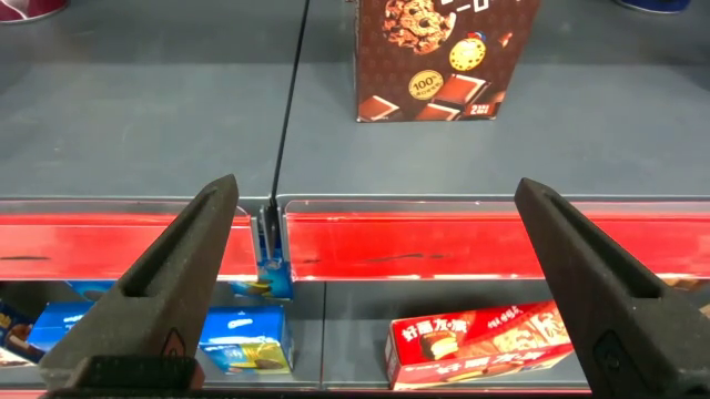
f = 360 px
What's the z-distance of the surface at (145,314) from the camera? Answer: 2.7 in
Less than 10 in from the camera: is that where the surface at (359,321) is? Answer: no
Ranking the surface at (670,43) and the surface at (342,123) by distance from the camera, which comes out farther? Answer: the surface at (670,43)
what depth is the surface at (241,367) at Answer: 19.1 in
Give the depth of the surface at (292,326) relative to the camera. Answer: 22.3 in
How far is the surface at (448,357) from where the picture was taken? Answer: 17.0 in
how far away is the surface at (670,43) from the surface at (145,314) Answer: 16.0 in
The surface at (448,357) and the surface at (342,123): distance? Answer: 13.1 in
